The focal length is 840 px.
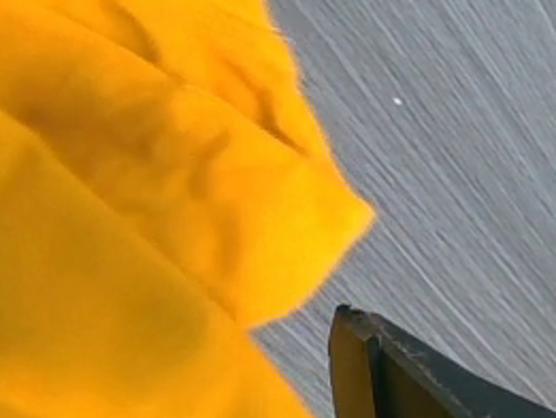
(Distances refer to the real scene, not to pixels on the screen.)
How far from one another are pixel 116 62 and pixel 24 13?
2.3cm

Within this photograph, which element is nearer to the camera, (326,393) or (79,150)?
(79,150)

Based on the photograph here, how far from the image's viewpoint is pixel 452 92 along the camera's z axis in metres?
0.275

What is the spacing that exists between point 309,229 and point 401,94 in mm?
62

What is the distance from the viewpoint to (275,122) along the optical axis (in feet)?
0.699

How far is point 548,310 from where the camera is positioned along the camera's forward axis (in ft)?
1.057

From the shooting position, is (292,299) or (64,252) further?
(292,299)

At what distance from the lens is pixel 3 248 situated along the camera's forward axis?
16.1 centimetres

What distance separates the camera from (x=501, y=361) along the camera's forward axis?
309 mm

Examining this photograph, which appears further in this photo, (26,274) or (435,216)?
(435,216)

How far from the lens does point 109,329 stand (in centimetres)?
17.7

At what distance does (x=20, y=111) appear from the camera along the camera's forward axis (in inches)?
6.65

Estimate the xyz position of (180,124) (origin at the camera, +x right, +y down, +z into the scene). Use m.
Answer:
(-0.023, -0.019, 0.193)

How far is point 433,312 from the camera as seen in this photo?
283 millimetres

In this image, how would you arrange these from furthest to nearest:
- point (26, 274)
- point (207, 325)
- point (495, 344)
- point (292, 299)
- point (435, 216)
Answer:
point (495, 344) > point (435, 216) > point (292, 299) > point (207, 325) > point (26, 274)

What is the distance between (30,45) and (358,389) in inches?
3.71

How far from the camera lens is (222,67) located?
20.2 centimetres

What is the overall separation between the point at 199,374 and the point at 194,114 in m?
0.061

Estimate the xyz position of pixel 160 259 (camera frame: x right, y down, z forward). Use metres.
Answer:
(-0.026, 0.011, 0.184)

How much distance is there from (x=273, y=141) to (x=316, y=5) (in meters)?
0.049

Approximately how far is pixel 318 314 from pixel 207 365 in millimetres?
64

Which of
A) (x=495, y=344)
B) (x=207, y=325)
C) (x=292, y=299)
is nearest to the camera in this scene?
(x=207, y=325)

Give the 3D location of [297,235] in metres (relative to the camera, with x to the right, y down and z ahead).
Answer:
(0.004, 0.007, 0.219)
